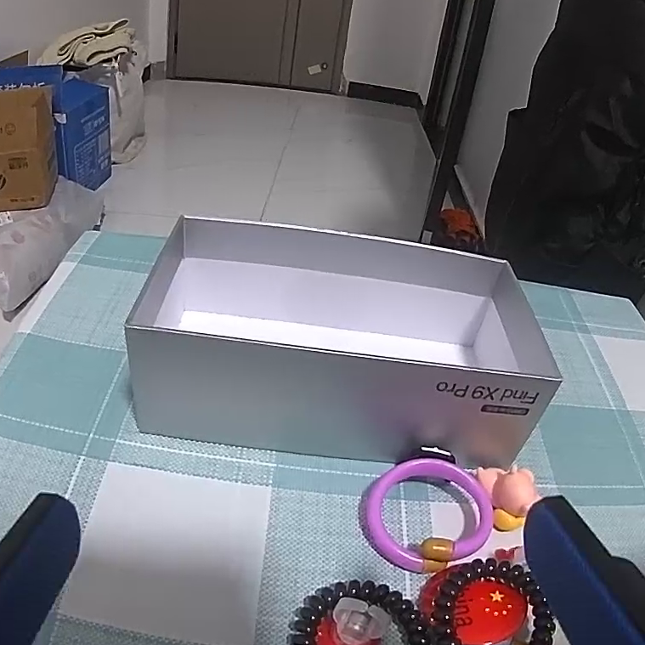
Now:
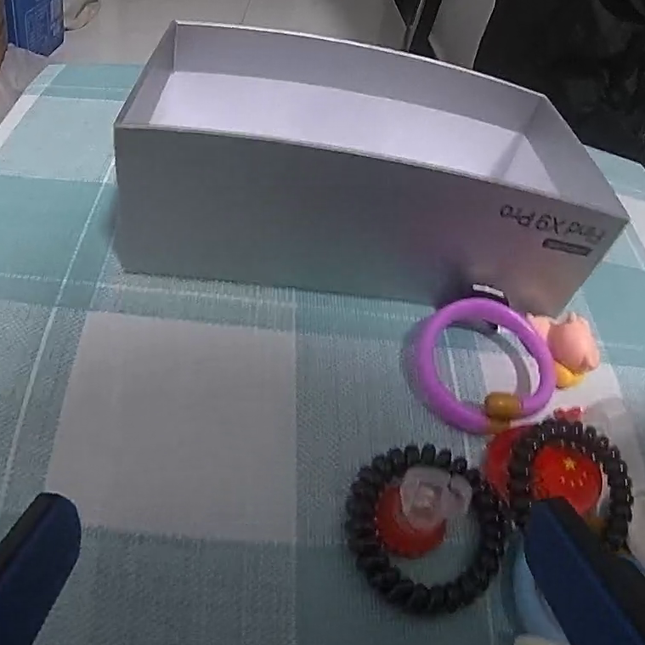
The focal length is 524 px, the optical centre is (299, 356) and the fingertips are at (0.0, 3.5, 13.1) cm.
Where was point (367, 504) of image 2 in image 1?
[309, 625]
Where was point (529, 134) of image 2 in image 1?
[495, 298]
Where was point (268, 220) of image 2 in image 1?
[249, 398]
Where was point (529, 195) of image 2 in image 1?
[462, 372]
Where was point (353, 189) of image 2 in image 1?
[315, 375]
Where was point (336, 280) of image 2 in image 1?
[309, 444]
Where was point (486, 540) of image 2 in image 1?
out of view
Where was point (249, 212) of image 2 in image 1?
[234, 392]
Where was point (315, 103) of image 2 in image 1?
[304, 285]
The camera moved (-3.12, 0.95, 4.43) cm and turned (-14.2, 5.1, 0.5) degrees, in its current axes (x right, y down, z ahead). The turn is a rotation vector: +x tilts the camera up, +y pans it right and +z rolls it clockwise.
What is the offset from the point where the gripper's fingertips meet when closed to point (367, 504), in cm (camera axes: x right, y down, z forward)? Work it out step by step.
Match in image 1: (309, 625)
Lens distortion: significant, but it mostly cancels in the depth
Corrected for the turn = (309, 625) rotated by (14.2, -5.1, -0.5) degrees = (265, 477)
Parallax in x = 265 − 367 = -102 px
Pixels from centre = 265 − 299 = -34 px
Depth = (focal length × move right − pixels from centre × move ahead) ÷ parallax = (524 × (-3.12) − (-34) × 4.43) ÷ (-102) = (-1634.88 − (-150.62)) ÷ (-102) = -1484.26 ÷ (-102) = 14.6 cm
Right of the camera ≈ 2.0 cm
Down from the camera ≈ 4.2 cm
From the fingertips = (right, down, depth) − fingertips = (2.0, 4.2, 14.6) − (0.0, 3.5, 13.1) = (2.0, 0.7, 1.5) cm
Between the fingers? maybe
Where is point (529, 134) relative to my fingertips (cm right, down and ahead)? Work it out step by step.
Match in image 1: (495, 298)
Lens distortion: too large to triangulate
Depth ≈ 23.0 cm
Right of the camera ≈ 11.7 cm
Down from the camera ≈ -11.2 cm
From the fingertips = (right, down, depth) − fingertips = (11.7, -11.2, 23.0) − (0.0, 3.5, 13.1) = (11.7, -14.7, 9.9) cm
Between the fingers? no
